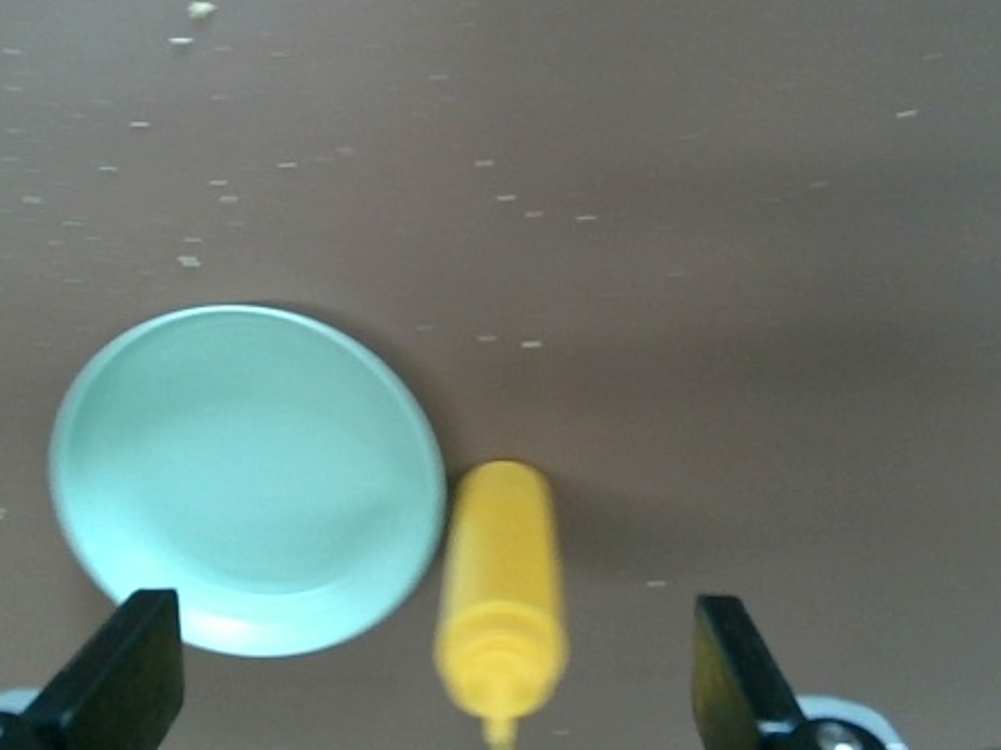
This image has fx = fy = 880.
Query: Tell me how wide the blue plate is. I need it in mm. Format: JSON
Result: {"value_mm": 201}
